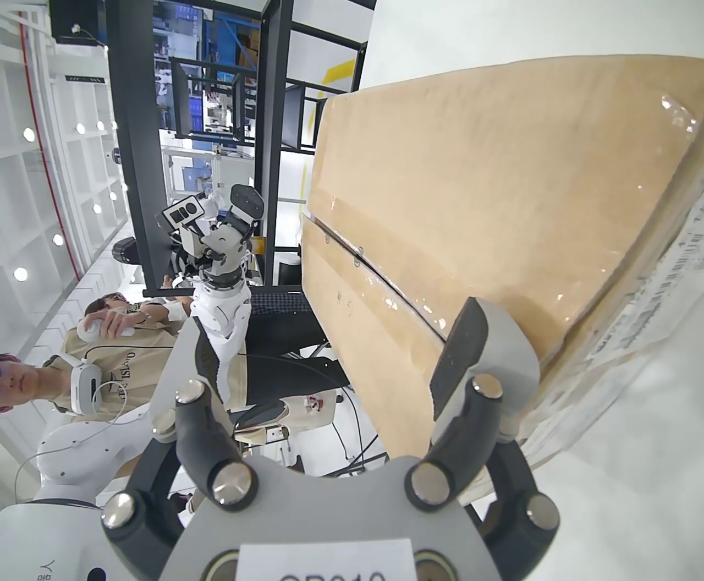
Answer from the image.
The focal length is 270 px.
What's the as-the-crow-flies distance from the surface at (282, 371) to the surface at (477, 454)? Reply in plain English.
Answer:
Just about 930 mm.
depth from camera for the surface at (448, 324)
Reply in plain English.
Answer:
Close to 127 mm.
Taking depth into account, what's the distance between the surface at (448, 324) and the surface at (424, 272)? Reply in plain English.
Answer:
30 mm or so.
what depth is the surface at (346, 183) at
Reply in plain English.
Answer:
About 219 mm.
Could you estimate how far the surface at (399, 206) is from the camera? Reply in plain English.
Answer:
Maybe 157 mm.
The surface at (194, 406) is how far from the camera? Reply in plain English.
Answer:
74 mm, roughly.
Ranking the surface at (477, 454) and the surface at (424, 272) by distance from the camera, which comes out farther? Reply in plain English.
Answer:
I think the surface at (424, 272).
